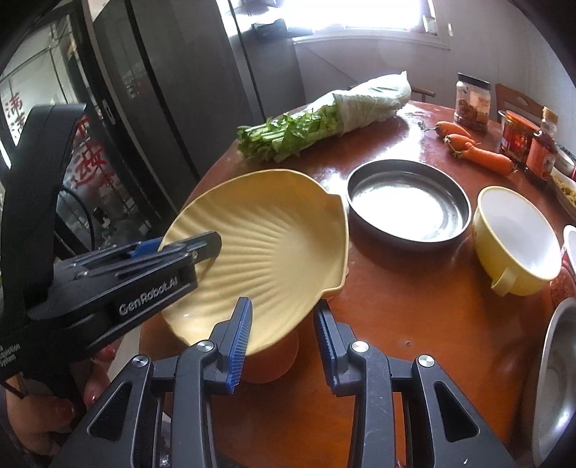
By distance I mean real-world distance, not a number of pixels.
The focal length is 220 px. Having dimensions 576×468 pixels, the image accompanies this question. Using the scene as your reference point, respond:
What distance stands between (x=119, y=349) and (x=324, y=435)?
140.7cm

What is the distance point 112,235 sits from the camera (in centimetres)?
103.8

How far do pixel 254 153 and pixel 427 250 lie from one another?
0.918 feet

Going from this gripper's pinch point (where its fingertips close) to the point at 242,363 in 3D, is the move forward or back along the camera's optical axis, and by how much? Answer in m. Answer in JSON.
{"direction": "back", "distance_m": 0.045}

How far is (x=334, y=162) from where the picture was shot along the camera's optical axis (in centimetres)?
29.4

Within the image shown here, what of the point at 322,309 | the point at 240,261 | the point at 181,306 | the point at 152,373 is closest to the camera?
the point at 152,373

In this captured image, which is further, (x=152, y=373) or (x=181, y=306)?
(x=181, y=306)

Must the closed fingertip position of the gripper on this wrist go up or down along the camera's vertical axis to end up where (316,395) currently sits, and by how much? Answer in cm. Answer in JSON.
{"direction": "down", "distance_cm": 6.1}

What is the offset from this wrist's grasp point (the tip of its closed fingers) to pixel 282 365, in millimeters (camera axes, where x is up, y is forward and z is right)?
(-43, 5, -2)

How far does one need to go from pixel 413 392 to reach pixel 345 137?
38.3 centimetres

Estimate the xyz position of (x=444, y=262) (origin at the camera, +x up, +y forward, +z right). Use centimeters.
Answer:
(-1.4, 15.9, 14.2)

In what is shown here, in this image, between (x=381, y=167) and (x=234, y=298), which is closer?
(x=234, y=298)

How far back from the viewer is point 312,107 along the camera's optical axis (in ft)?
1.047

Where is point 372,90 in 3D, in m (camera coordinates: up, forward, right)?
(0.311, 0.338, 0.176)

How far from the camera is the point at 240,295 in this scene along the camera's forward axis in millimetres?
145

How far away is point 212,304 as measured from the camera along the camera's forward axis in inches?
5.61

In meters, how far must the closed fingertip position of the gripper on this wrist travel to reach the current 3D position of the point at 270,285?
0.022

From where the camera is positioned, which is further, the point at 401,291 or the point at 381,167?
the point at 381,167

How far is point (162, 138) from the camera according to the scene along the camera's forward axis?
101.6 cm

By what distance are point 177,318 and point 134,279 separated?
0.231ft

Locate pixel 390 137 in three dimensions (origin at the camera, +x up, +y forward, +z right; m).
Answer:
(0.194, 0.328, 0.189)

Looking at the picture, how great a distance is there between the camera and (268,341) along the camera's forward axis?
11.4 centimetres

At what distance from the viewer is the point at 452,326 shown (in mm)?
124

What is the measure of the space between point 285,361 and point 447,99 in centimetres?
148.2

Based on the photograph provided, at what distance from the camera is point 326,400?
0.384 feet

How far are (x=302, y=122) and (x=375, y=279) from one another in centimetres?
23.8

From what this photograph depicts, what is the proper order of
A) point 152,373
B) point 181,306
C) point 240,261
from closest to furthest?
point 152,373 → point 181,306 → point 240,261
